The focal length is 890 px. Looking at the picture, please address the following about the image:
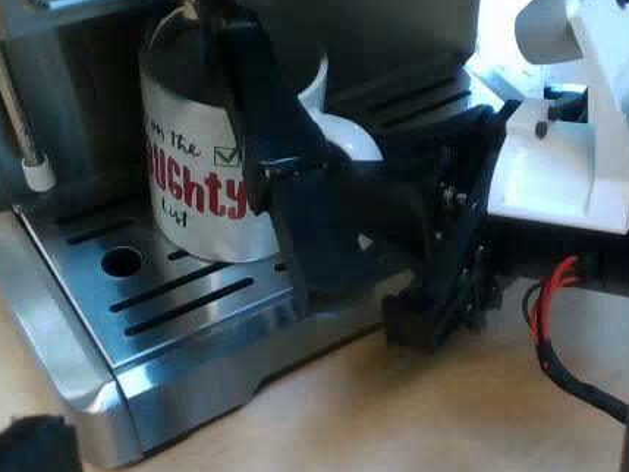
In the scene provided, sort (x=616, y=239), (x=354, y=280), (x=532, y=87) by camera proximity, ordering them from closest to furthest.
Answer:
(x=354, y=280) → (x=616, y=239) → (x=532, y=87)

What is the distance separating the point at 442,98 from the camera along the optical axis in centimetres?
52.7

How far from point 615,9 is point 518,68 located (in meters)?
0.360

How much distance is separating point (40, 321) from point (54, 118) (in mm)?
93

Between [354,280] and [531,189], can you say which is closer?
[354,280]

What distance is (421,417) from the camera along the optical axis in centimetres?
44.3

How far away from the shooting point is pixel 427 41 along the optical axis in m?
0.534

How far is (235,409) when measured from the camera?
0.437 m

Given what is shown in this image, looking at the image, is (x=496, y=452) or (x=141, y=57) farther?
(x=496, y=452)

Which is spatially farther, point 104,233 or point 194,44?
point 104,233

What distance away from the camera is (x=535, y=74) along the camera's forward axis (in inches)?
25.46

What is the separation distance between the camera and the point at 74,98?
412 millimetres

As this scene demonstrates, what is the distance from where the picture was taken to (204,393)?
15.80 inches

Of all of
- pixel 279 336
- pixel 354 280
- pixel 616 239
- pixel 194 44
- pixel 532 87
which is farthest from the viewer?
pixel 532 87

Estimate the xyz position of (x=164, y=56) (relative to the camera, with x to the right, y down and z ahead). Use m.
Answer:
(-0.062, -0.075, 0.377)

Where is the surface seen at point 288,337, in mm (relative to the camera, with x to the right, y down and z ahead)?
(-12, 48, 416)

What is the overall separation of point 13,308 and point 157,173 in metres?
0.090

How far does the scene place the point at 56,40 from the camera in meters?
0.387

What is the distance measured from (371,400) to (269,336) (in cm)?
7.3

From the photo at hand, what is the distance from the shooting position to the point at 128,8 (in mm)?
270

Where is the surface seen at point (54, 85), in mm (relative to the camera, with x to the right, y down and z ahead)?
(-115, -66, 402)

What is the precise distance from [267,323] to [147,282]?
59mm

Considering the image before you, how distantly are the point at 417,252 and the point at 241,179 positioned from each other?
84 millimetres
